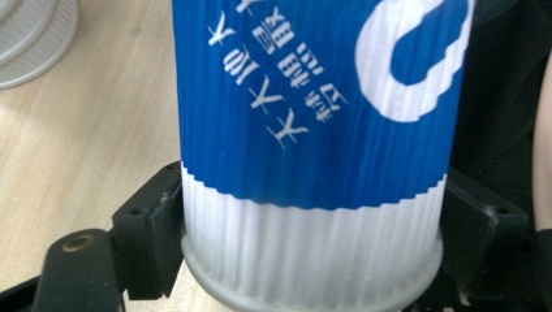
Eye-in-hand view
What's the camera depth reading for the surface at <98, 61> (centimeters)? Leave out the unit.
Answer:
14.5
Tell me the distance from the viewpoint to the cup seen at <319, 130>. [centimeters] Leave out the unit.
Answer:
4.1
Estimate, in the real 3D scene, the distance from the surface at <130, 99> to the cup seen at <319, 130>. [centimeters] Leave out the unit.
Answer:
12.8
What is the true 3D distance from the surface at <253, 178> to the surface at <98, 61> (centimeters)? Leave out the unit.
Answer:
14.4
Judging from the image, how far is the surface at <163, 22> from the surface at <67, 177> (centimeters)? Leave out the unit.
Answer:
9.2
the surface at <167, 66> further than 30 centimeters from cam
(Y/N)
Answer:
N.
